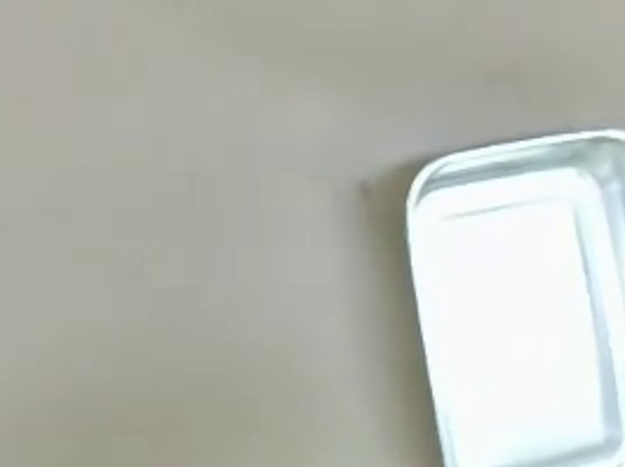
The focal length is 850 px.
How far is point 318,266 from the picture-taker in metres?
0.420

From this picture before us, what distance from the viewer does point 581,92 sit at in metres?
0.440

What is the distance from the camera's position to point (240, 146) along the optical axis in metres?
0.420

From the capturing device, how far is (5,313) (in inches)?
15.87

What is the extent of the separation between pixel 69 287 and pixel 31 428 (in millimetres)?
74

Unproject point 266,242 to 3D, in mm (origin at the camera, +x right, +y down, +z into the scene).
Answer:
(-22, 4, 418)

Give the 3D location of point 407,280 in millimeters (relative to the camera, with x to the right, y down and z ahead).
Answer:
(48, 23, 424)

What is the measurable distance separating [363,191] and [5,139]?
182 mm

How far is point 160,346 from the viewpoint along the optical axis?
0.410m

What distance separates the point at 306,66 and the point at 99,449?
21.8 centimetres

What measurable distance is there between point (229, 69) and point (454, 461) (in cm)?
22.0

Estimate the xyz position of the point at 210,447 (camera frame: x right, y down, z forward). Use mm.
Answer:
(-50, 105, 409)

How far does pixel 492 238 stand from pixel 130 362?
0.192 meters

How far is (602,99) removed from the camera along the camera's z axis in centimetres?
44.1

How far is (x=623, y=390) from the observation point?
1.409 feet

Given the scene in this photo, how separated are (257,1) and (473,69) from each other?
117 millimetres

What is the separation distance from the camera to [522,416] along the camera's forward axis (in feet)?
1.393

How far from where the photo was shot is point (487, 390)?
0.423 m
